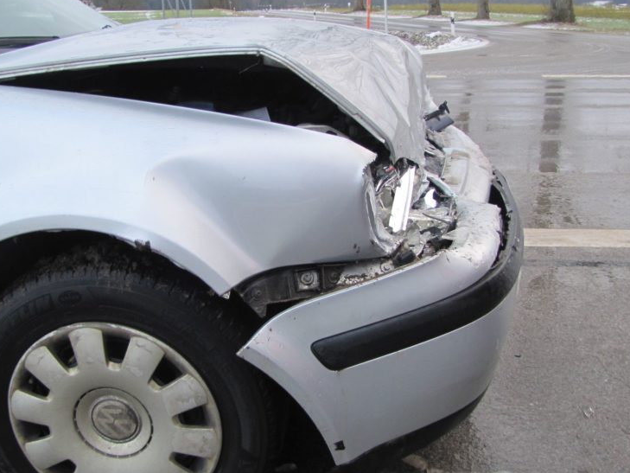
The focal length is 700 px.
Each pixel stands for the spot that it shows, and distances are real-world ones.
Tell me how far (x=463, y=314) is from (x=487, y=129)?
6.44 metres

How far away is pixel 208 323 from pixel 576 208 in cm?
379

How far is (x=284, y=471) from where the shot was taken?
2149 mm

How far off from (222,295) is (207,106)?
679mm

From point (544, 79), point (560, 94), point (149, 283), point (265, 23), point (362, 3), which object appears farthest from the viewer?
point (362, 3)

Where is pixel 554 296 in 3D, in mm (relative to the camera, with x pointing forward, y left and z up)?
(3446, -1151, -286)

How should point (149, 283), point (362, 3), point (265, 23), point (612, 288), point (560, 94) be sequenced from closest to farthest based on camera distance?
point (149, 283)
point (265, 23)
point (612, 288)
point (560, 94)
point (362, 3)

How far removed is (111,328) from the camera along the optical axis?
1.66 m

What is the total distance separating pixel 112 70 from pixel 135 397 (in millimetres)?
861

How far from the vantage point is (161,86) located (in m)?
2.02

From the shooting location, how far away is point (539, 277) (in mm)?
3671

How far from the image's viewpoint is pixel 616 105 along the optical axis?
364 inches

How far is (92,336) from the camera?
1.66 m

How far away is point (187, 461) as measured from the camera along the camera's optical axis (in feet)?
5.90

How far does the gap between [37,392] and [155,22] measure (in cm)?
167

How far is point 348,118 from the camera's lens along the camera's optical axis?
83.4 inches

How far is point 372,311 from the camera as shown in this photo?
1.66 m

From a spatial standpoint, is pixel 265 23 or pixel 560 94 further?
pixel 560 94

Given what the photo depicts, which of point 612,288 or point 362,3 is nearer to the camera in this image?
point 612,288

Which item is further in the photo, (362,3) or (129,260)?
(362,3)

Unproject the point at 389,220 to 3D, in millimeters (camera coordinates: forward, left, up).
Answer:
(1880, -197, 42)

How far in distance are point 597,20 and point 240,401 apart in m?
36.1

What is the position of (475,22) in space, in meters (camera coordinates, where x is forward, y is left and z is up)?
(32.19, -7.31, 9.73)
